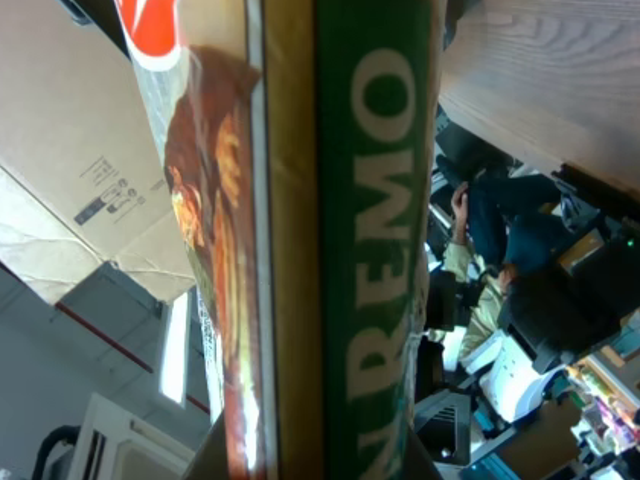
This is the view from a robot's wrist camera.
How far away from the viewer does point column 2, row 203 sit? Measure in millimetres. Point column 2, row 203 sits about 965 mm away.
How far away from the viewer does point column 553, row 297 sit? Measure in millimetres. Point column 553, row 297 sits about 432 mm away.
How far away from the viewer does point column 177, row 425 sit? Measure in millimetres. Point column 177, row 425 sits about 4351 mm away.
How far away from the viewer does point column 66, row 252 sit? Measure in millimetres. Point column 66, row 252 sits about 1020 mm away.
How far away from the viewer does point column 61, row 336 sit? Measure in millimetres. Point column 61, row 336 sits about 3944 mm away.
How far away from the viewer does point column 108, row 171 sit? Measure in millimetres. Point column 108, row 171 sits about 973 mm away.
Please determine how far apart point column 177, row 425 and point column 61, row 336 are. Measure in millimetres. Roughly 1269 mm in a straight line.
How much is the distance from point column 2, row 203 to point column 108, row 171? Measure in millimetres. Roughly 221 mm.
